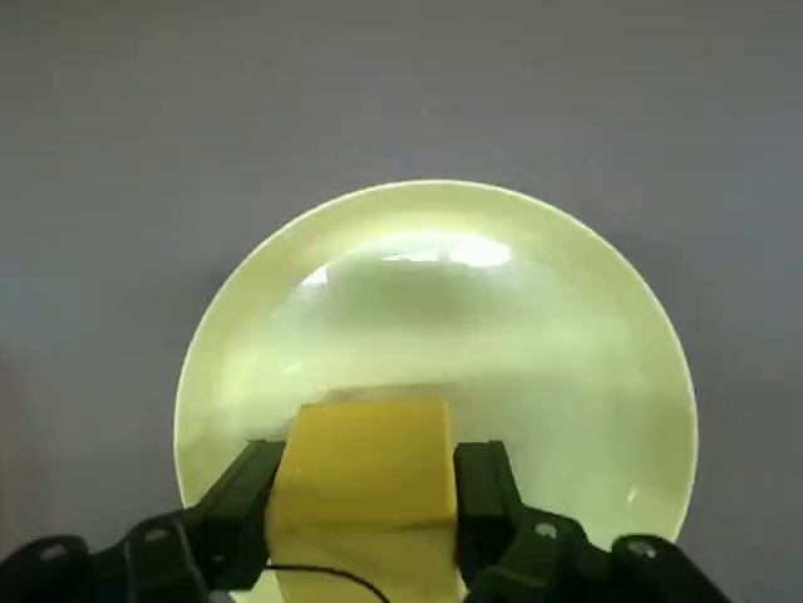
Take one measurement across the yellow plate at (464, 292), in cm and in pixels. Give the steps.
True size ≈ 17.6 cm
Opposite edges: (198, 329), (689, 380)
Apparent size = √((689 - 198)² + (380 - 329)²) = 494 px
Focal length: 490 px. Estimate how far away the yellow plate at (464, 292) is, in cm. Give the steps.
Distance from the camera = focal length · true size / apparent size = 490 · 17.6 / 494 = 17.5 cm
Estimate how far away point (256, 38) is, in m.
0.18
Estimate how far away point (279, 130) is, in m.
0.19
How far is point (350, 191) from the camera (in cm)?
18.7
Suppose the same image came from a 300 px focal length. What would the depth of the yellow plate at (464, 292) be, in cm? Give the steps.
Distance from the camera = focal length · true size / apparent size = 300 · 17.6 / 494 = 10.7 cm
